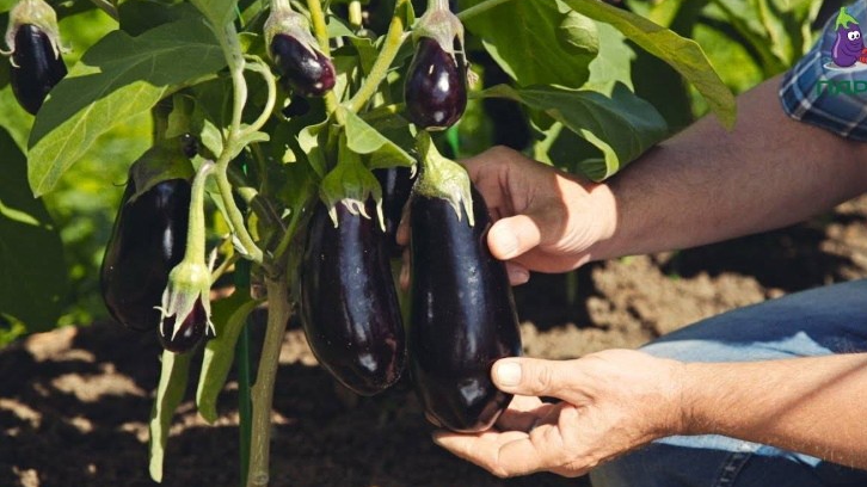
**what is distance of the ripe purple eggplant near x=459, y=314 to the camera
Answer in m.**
1.373 metres

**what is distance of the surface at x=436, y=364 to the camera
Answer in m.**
1.387 metres

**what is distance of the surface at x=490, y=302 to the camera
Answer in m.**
1.387 metres

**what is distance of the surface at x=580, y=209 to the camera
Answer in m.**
1.580 metres

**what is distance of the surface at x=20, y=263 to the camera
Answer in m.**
1.581 metres

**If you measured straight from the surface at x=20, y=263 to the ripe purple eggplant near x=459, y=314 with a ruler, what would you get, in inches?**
15.6 inches

